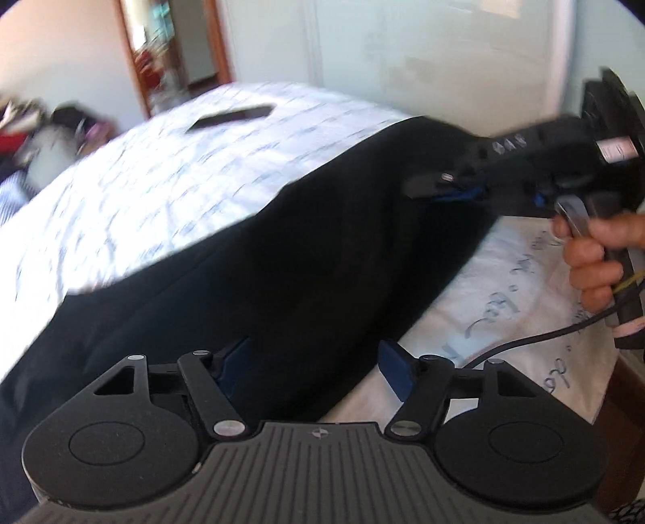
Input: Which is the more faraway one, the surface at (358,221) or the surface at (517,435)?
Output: the surface at (358,221)
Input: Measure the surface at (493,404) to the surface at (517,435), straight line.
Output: roughly 1.4 cm
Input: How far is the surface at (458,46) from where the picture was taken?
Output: roughly 48.1 cm
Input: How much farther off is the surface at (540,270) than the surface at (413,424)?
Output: roughly 14.4 cm
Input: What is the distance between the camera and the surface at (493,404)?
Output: roughly 6.3 cm
